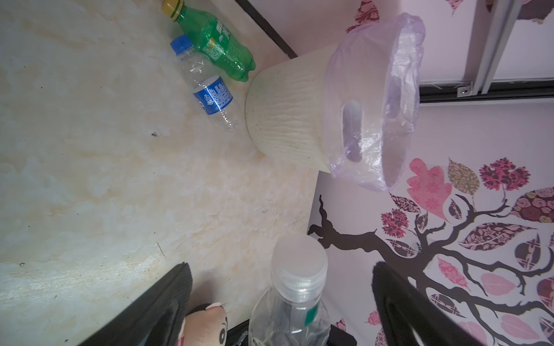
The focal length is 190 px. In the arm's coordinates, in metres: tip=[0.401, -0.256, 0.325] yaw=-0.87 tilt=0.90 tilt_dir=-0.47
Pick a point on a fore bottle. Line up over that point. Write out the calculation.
Fore bottle: at (210, 89)
Going straight down, the gripper lands at: (120, 178)
Offset right in the image ≈ 0.119 m
Offset up in the image ≈ 0.131 m
Image right, in the arm's axes = (cos(yaw), sin(yaw)) = (cos(-0.87), sin(-0.87)) = (0.645, -0.764)
Image up, in the arm's axes = (-sin(yaw), cos(yaw)) = (0.764, 0.645)
Move = offset right × image right + offset up × image up = 0.119 × (0.645, -0.764) + 0.131 × (0.764, 0.645) = (0.177, -0.006) m
Goal = tip + move = (0.401, -0.256) + (0.177, -0.006) = (0.578, -0.262) m
Distance to move = √(0.177² + (-0.006)²) = 0.177 m
Lined up before moving (within 0.02 m)? 0.177 ≥ 0.02, so no
